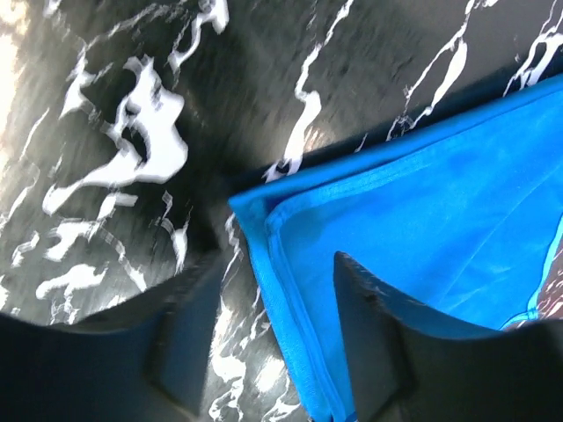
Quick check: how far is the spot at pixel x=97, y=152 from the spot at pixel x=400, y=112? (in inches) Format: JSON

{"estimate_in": 4.8}

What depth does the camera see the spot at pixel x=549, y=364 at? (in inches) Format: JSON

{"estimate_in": 1.4}

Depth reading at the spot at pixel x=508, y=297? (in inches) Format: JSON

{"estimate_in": 11.3}

